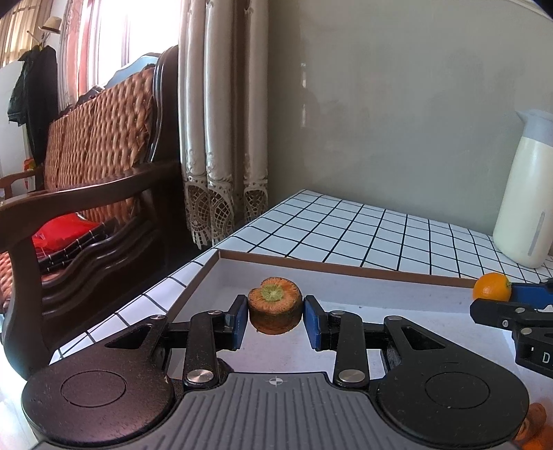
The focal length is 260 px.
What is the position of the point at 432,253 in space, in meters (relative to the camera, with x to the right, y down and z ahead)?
(0.241, 0.023, 0.344)

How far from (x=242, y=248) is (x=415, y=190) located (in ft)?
1.227

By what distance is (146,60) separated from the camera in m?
0.591

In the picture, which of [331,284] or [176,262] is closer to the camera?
[331,284]

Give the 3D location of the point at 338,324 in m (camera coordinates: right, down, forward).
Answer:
(0.026, 0.035, 0.101)

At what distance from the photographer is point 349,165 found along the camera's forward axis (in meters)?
0.529

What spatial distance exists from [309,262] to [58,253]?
0.619 meters

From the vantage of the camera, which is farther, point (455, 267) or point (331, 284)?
point (455, 267)

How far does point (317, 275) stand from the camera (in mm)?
242

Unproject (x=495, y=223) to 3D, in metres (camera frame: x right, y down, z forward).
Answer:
(0.462, -0.034, 0.395)

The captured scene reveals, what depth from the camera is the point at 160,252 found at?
0.642m

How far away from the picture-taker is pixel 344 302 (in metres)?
0.248

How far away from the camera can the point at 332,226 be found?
0.419 m

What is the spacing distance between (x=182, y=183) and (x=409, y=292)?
1.883 feet

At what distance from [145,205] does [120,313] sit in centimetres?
44.9

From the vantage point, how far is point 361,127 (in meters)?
0.484

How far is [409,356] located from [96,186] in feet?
1.801

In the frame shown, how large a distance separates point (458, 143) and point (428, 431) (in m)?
0.534

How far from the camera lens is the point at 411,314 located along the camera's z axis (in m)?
0.229

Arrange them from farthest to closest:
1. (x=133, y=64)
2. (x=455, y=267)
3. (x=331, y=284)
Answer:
(x=133, y=64) → (x=455, y=267) → (x=331, y=284)

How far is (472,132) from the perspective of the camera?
1.190 feet

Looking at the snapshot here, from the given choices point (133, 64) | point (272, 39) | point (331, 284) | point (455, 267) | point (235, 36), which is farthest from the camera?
point (133, 64)

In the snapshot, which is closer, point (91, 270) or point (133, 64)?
point (91, 270)
